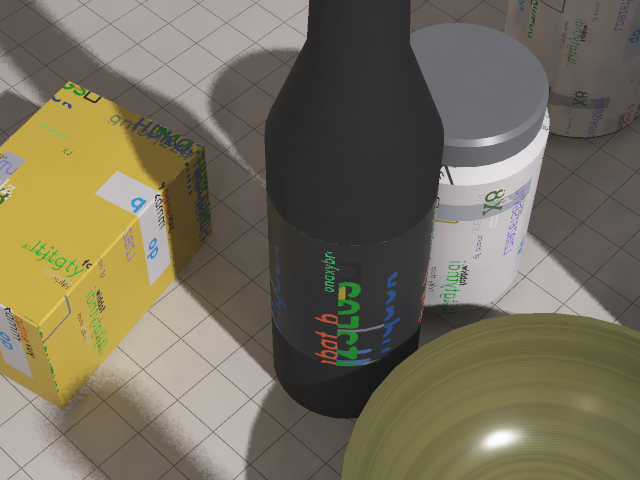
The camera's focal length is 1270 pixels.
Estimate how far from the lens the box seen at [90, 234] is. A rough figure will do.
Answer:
Maybe 494 mm.
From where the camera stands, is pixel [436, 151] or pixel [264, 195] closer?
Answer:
Pixel [436, 151] is in front.
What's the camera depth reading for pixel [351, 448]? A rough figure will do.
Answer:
Depth: 446 mm.
